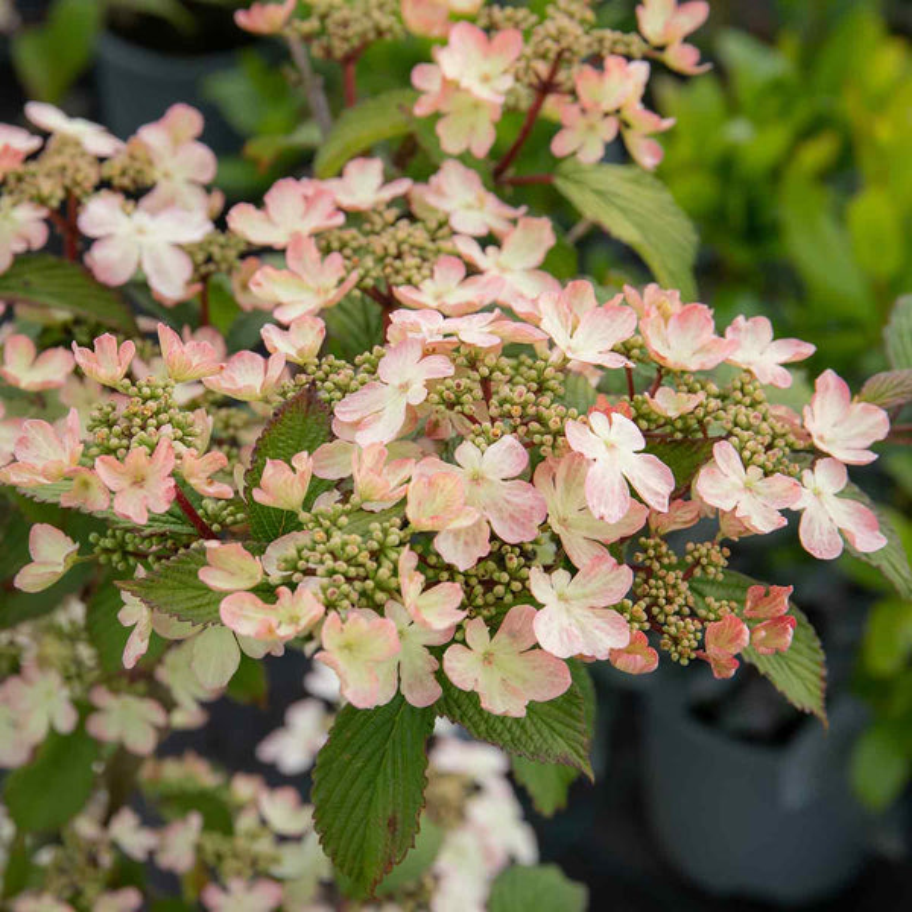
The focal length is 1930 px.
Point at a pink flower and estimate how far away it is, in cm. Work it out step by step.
Location: (142, 242)
Edge pixels: (79, 224), (192, 260)
Size in pixels = √((192 - 79)² + (260 - 224)²) = 119 px
Actual size ≈ 4.1 cm
Depth = focal length · actual size / size in pixels = 1930 · 4.1 / 119 = 66.5 cm
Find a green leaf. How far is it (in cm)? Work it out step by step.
Location: (371, 789)
Edge pixels: (353, 891), (397, 693)
Size in pixels = √((397 - 353)² + (891 - 693)²) = 203 px
Actual size ≈ 5.9 cm
Depth = focal length · actual size / size in pixels = 1930 · 5.9 / 203 = 56.1 cm
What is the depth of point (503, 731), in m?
0.554
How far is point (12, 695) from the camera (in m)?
0.702
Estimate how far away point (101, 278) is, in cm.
66.8
